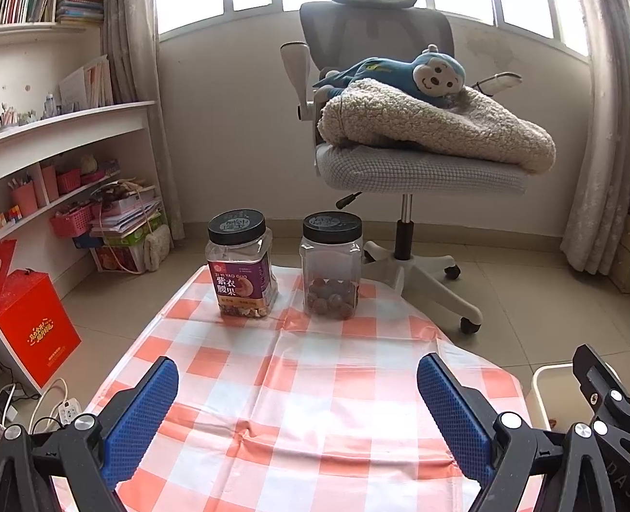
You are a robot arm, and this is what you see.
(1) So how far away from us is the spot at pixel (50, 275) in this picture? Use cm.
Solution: Its depth is about 96.4 cm.
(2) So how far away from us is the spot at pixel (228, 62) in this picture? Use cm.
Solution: Its depth is about 106.9 cm.
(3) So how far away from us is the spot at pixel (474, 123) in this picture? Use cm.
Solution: Its depth is about 49.1 cm.
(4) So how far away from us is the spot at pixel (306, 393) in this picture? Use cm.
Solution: Its depth is about 36.2 cm.
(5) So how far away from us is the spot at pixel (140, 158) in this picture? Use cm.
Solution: Its depth is about 119.0 cm.
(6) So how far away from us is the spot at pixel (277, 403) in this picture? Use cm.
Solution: Its depth is about 34.7 cm.
